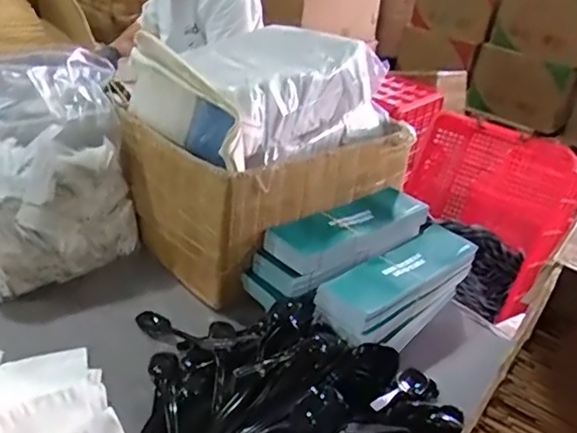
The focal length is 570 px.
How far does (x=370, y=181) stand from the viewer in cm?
93.1

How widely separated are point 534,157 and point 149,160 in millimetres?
1303

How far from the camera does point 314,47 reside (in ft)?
2.76

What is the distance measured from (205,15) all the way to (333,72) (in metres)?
0.68

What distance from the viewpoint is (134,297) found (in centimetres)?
81.9

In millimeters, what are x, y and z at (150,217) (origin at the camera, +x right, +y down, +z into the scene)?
(-211, 2, 869)

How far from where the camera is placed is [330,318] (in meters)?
0.73

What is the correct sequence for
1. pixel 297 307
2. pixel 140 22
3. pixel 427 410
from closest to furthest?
pixel 427 410 → pixel 297 307 → pixel 140 22

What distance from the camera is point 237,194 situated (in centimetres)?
72.2

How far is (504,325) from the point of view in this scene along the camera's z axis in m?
1.15

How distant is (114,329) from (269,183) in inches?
11.14

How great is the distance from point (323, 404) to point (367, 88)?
0.54 meters

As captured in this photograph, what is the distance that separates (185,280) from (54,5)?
1.42 meters

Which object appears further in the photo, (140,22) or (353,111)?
(140,22)

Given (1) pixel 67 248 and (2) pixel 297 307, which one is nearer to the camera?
(2) pixel 297 307

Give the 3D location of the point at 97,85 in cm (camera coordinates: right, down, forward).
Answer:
(-28.8, -19.8, 85.5)

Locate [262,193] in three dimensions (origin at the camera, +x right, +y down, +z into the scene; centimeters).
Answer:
(-3.4, -3.1, 75.5)

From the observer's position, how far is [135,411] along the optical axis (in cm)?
62.1

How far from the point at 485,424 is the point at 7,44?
5.813 feet

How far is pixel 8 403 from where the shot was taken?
598 mm

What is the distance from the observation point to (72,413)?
1.816 ft

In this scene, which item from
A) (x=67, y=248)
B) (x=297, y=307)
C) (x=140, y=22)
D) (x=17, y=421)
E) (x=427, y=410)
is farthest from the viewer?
(x=140, y=22)
